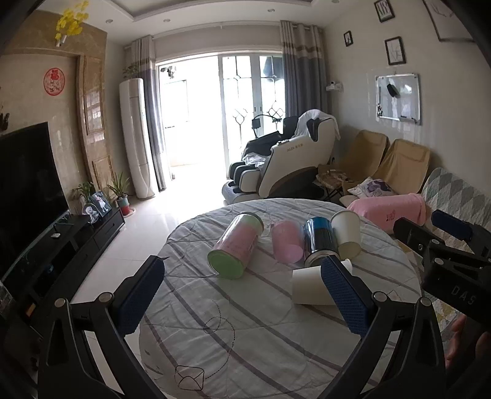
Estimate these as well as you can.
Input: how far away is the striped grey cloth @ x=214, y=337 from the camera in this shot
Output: 20.8 cm.
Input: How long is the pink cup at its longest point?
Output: 8.3 cm.
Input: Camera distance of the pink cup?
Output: 34.1 cm.
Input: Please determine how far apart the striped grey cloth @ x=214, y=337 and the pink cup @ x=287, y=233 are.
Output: 22.1 cm.
